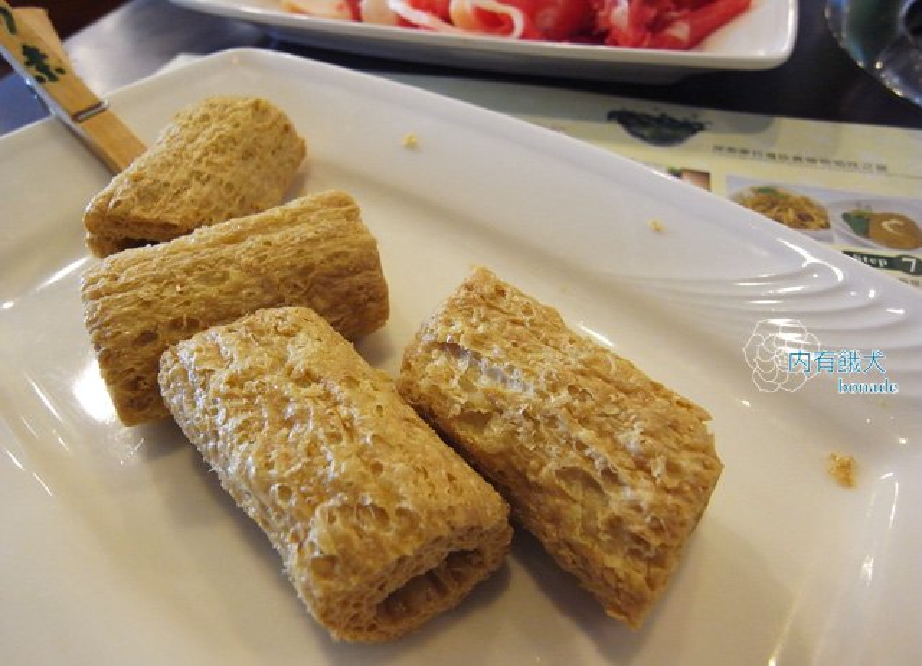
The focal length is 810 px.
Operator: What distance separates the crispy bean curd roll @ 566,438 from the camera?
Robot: 11.2 cm
